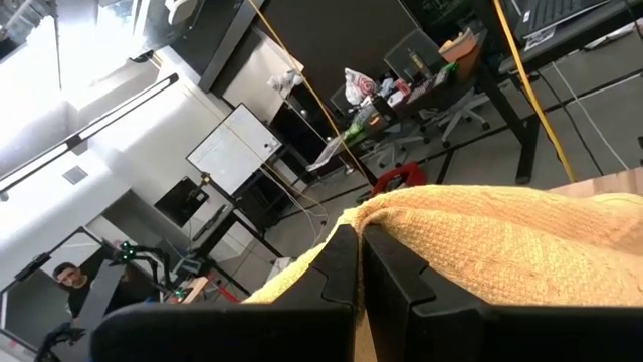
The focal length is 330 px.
- point (439, 232) camera distance: 0.4ft.
- camera depth of point (487, 86): 5.6ft.
- lens-to-point (405, 81) distance: 6.5ft.
